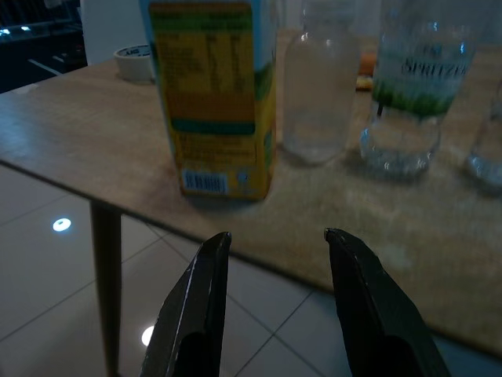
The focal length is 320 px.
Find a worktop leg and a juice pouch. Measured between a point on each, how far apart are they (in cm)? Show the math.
Worktop leg: at (105, 220), depth: about 52.4 cm
Juice pouch: at (213, 47), depth: about 17.7 cm
Offset across the image: about 25.5 cm
Depth offset = 52.4 - 17.7 = 34.7 cm
Distance = sqrt(offset across the image^2 + depth offset^2) = sqrt(25.5^2 + 34.7^2) = 43.1 cm
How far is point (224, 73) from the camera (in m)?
0.18
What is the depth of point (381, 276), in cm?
7.9
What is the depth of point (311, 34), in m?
0.24
